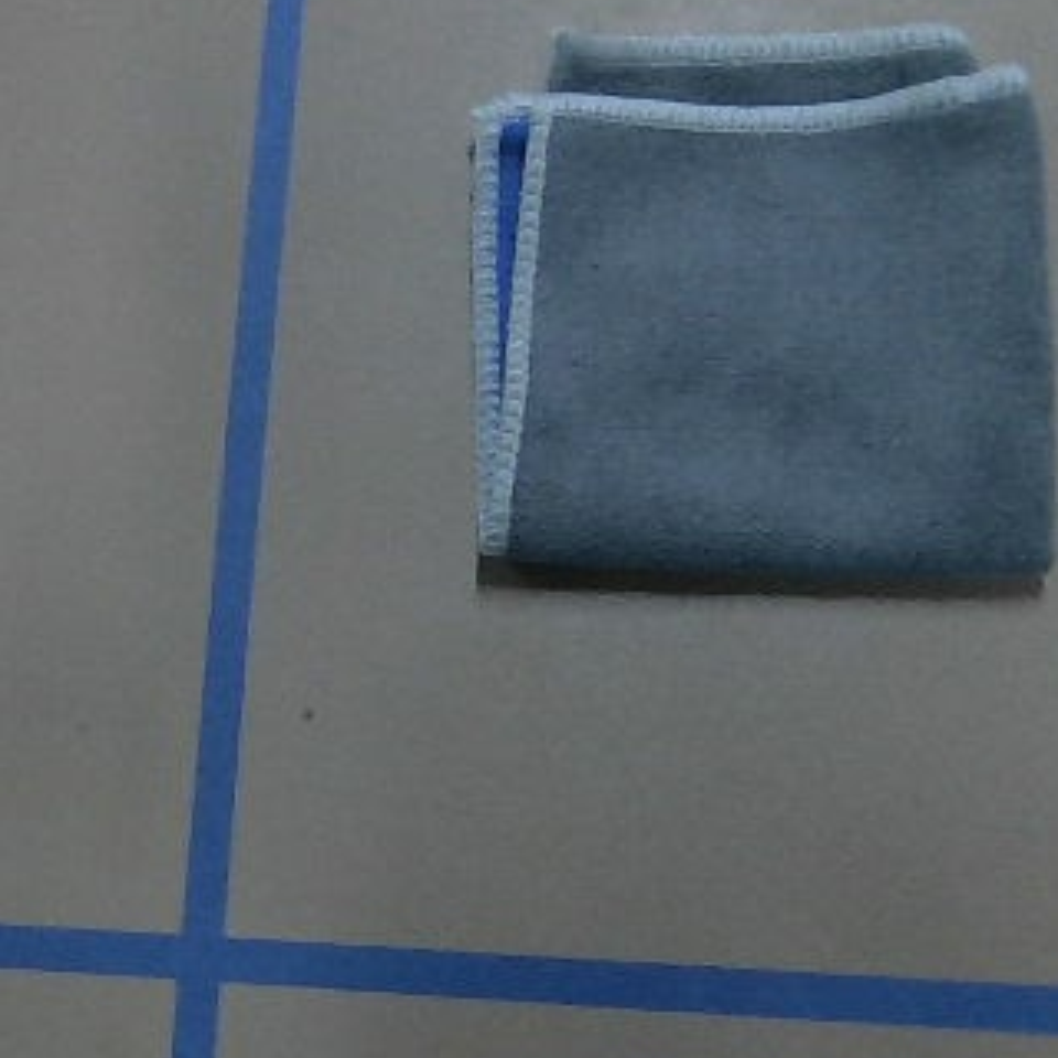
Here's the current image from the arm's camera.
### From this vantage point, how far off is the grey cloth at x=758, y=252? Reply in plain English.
Somewhere near 36.3 centimetres.

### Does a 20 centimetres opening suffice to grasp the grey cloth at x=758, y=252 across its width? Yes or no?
Yes

